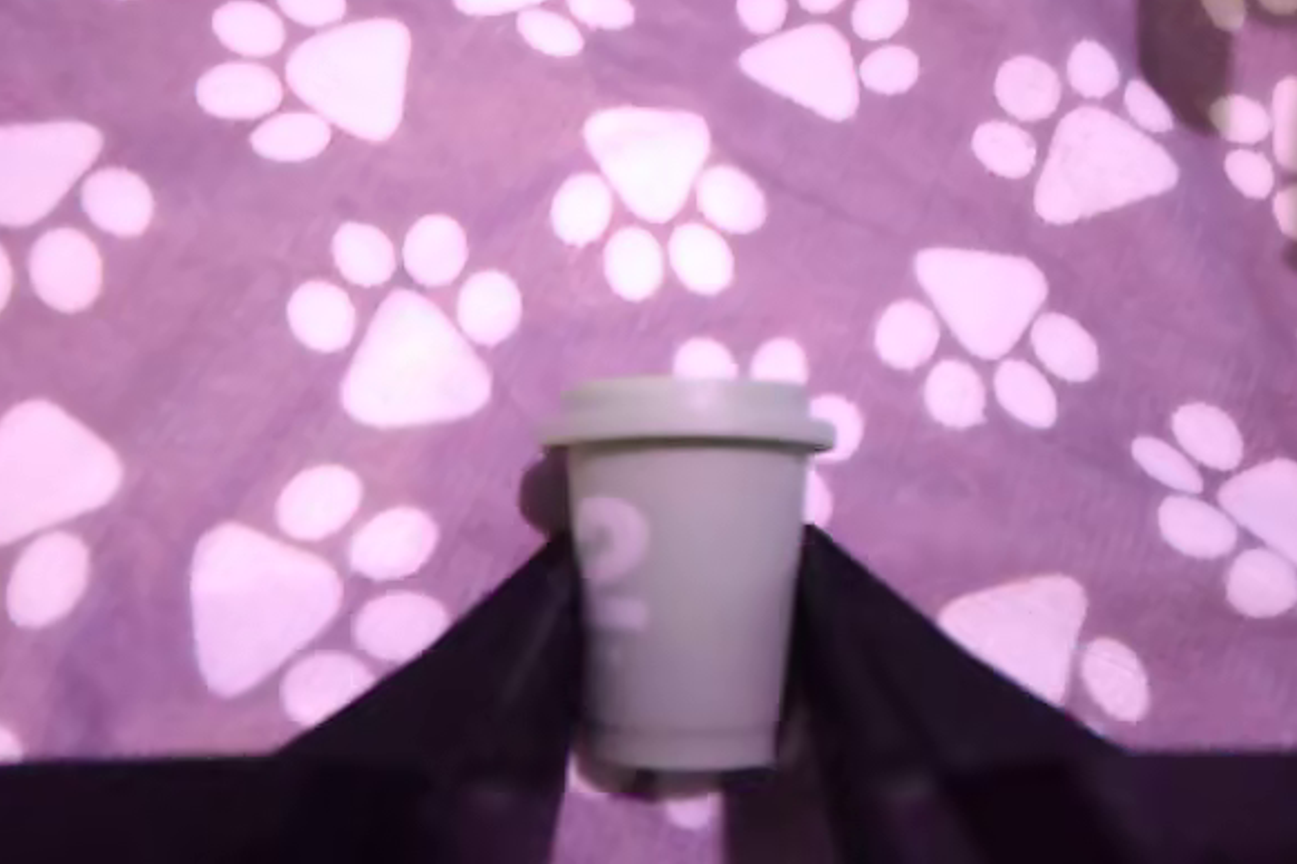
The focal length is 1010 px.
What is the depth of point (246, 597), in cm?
12.8
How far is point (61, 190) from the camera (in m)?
0.142
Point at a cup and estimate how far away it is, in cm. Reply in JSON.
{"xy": [684, 467], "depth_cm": 11.0}
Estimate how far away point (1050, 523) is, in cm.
14.4
